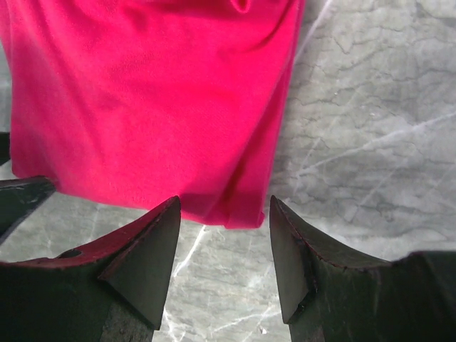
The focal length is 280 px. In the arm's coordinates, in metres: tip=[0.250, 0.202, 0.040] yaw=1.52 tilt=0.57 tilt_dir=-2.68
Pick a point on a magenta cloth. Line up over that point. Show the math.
Magenta cloth: pixel (149, 101)
Going straight down, the gripper lands at: (232, 191)
Gap right in the image ≈ -0.041 m
Gap up in the image ≈ 0.052 m
Image right, in the arm's axes = (cos(yaw), sin(yaw)) = (cos(1.52), sin(1.52)) = (0.051, 0.999)
Image up, in the arm's axes = (-sin(yaw), cos(yaw)) = (-0.999, 0.051)
Move = gap right * image right + gap up * image up = -0.041 * (0.051, 0.999) + 0.052 * (-0.999, 0.051) = (-0.054, -0.038) m
Goal = tip + move = (0.250, 0.202) + (-0.054, -0.038) = (0.196, 0.164) m
Length of the move = sqrt((-0.054)^2 + (-0.038)^2) = 0.066 m
Lined up before moving (within 0.02 m)? 0.066 >= 0.02, so no
